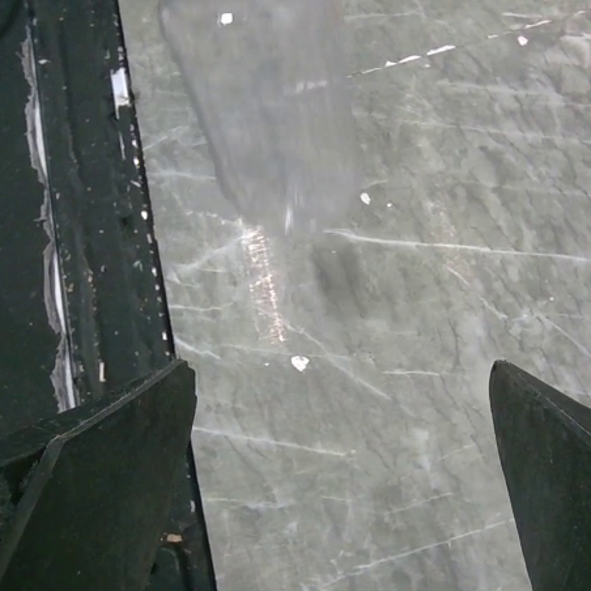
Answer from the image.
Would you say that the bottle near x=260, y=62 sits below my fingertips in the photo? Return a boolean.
False
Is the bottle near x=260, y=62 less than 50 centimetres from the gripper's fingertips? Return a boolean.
True
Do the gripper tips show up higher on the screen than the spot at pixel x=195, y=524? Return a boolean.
True
